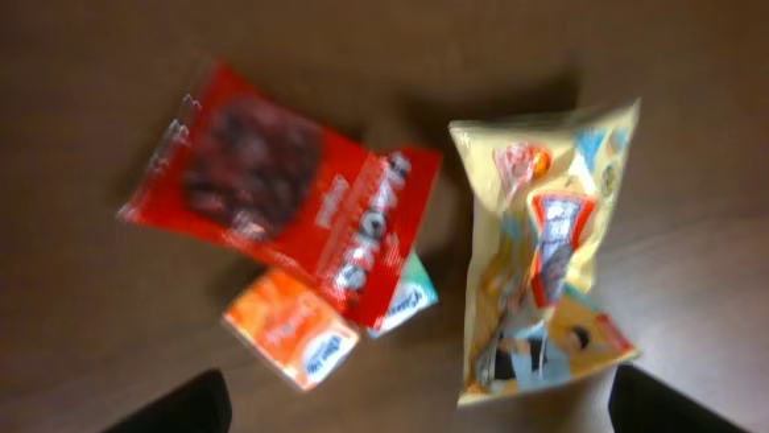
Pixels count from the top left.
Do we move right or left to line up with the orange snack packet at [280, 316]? Left
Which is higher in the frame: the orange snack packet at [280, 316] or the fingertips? The orange snack packet at [280, 316]
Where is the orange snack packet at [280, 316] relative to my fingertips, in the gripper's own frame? Left: 92 mm; down: 95 mm; forward: 156 mm
